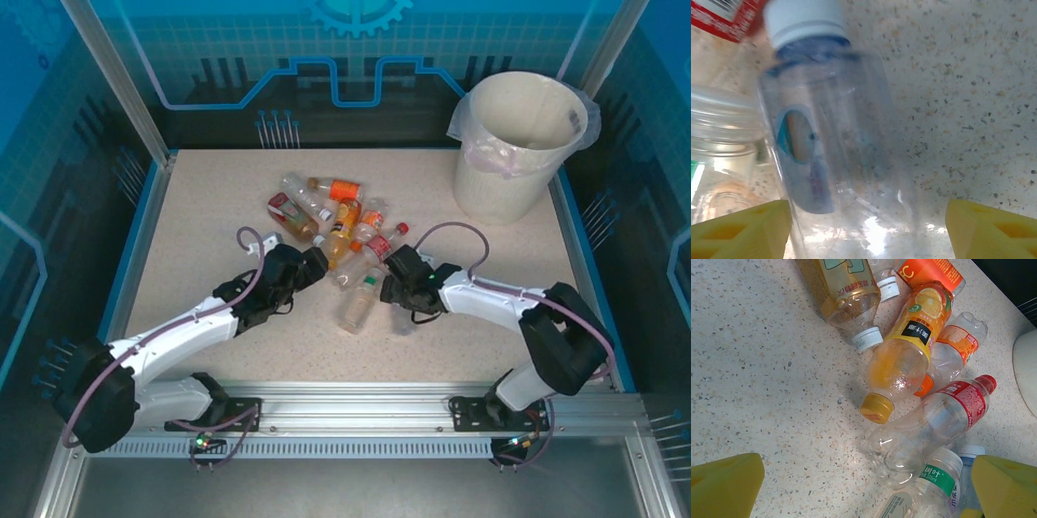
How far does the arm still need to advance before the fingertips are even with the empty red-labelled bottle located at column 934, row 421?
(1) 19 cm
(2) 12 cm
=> (2)
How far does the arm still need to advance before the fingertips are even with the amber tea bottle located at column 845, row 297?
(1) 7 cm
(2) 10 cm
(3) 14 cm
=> (3)
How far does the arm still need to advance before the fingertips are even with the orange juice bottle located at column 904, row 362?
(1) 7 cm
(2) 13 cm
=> (2)
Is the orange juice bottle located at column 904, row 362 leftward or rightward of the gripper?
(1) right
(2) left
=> (1)
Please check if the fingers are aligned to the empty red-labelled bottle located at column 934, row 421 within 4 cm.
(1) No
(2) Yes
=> (1)
